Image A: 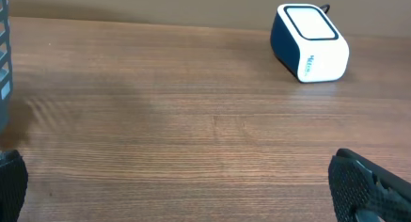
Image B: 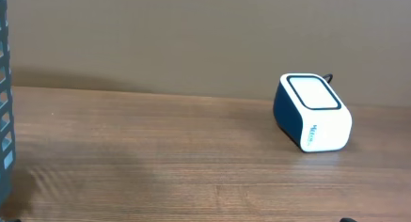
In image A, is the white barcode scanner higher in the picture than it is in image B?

yes

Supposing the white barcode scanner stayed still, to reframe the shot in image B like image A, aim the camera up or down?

down

